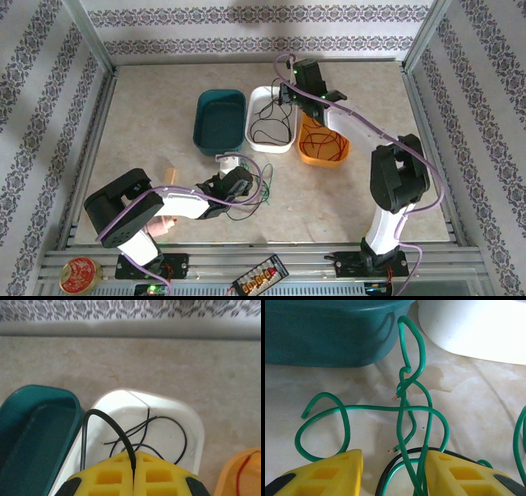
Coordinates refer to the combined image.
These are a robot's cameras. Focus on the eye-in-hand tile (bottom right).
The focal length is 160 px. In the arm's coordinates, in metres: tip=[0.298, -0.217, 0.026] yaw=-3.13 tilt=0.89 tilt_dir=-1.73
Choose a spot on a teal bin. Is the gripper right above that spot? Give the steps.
Teal bin: at (326, 337)
Spot straight below the gripper: (390, 459)
Error right in the picture ~ -0.043 m
Error up in the picture ~ 0.058 m
Picture right, in the arm's axes = (cos(yaw), sin(yaw)) = (cos(-3.13), sin(-3.13)) = (-1.000, -0.012)
Picture up, in the arm's axes = (-sin(yaw), cos(yaw)) = (0.012, -1.000)
Move = error right * picture right + error up * picture up = -0.043 * (-1.000, -0.012) + 0.058 * (0.012, -1.000) = (0.044, -0.057) m
Goal = tip + move = (0.298, -0.217) + (0.044, -0.057) = (0.342, -0.274) m
Distance to move = sqrt(0.044**2 + (-0.057)**2) = 0.072 m
Lined up (within 0.02 m)? 0.072 >= 0.02, so no
